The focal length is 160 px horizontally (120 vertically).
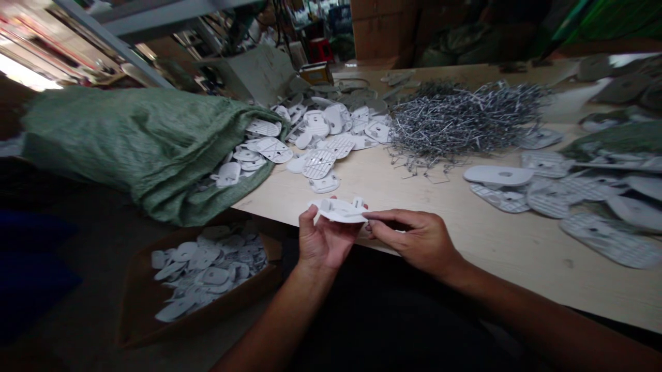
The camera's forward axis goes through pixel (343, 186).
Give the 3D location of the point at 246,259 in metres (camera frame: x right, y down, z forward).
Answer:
(-0.486, 0.485, 0.819)

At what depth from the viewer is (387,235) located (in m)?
0.212

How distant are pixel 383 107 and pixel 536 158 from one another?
1.652 feet

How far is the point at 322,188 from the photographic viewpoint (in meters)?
0.471

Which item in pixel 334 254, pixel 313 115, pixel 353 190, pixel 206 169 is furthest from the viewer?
pixel 313 115

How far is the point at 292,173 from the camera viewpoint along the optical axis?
1.746 feet

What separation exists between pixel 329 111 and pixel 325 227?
1.799ft

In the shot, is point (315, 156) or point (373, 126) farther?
point (373, 126)

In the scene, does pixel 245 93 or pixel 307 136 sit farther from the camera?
pixel 245 93

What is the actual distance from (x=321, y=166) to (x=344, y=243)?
31.1 centimetres

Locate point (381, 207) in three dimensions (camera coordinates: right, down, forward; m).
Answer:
(0.092, 0.069, 0.408)

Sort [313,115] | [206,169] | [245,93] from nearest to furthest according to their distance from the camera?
[206,169], [313,115], [245,93]

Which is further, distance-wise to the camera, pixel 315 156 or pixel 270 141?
pixel 270 141

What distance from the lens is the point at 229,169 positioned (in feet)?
1.790

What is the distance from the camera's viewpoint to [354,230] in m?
0.298

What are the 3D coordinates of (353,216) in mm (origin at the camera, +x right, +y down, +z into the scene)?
(14, 60, 243)

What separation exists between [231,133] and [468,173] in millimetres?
731

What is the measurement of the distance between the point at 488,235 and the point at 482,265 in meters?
0.079

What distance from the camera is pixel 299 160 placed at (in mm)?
562

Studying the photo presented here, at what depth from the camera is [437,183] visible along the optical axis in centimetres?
43.1

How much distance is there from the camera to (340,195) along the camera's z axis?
1.486ft

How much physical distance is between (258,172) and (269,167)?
4.3cm

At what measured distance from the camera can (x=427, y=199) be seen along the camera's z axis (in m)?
0.405
